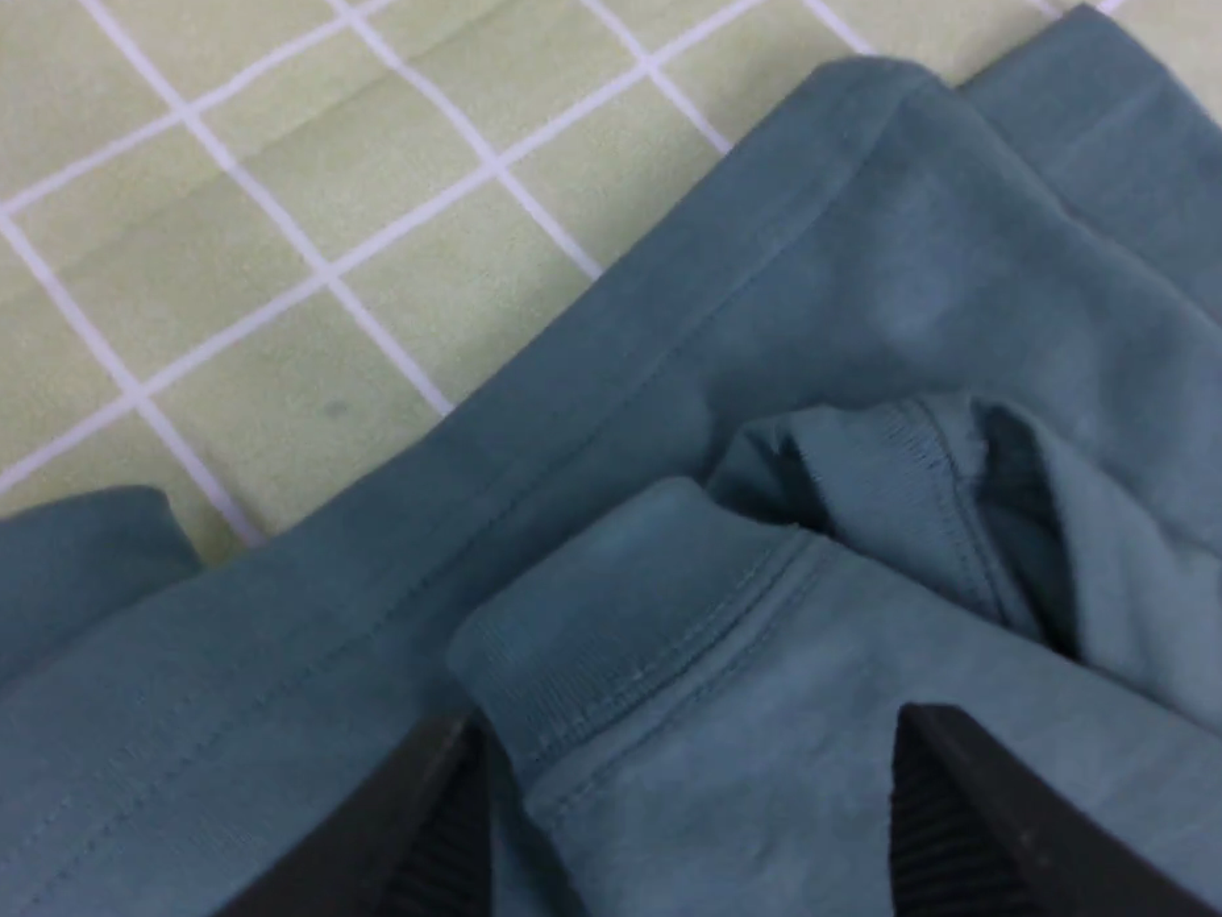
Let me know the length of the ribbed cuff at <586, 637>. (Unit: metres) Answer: 0.050
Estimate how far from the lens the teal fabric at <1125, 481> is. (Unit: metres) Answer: 0.212
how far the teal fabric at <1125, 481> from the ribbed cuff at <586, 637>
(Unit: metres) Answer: 0.102
